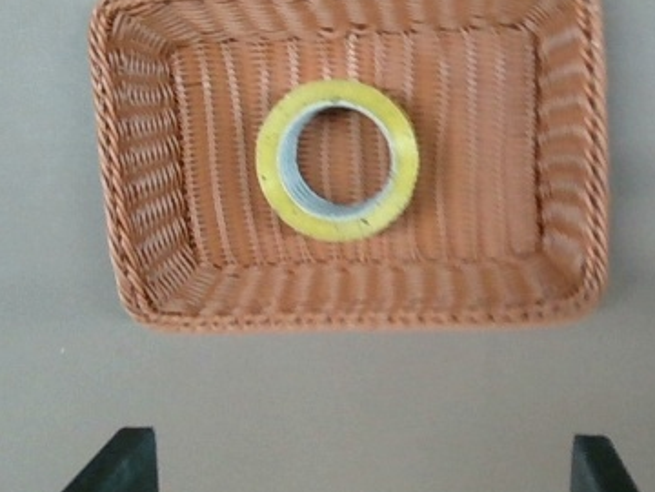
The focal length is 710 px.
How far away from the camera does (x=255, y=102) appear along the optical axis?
0.537 m

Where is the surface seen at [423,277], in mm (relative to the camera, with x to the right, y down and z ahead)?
(73, 24, 528)

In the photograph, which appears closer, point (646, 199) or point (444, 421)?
point (646, 199)

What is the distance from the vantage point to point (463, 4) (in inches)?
18.67

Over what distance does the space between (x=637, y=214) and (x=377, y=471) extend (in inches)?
11.55

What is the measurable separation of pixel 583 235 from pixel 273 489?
0.331 metres

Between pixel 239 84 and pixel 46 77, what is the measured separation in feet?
0.508

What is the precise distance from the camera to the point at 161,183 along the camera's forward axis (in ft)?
1.783

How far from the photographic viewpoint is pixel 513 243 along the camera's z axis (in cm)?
52.6

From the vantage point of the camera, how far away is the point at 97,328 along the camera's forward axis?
0.602 meters

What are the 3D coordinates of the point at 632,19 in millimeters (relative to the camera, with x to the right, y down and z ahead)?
(223, -166, 485)

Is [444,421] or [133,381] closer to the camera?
[444,421]

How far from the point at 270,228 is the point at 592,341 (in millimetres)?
266

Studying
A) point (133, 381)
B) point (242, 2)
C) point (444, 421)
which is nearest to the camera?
point (242, 2)

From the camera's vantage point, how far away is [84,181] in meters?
0.579

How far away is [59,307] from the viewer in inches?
23.77

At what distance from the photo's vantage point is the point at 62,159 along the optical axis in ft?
1.898

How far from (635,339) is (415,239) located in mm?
190

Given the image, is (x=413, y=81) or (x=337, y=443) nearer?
(x=413, y=81)

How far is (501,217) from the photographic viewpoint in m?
0.524

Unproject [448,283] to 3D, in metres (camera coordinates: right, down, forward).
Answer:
(0.090, 0.027, 0.517)

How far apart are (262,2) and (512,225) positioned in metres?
0.242

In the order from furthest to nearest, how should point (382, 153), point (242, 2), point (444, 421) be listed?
point (444, 421) → point (382, 153) → point (242, 2)
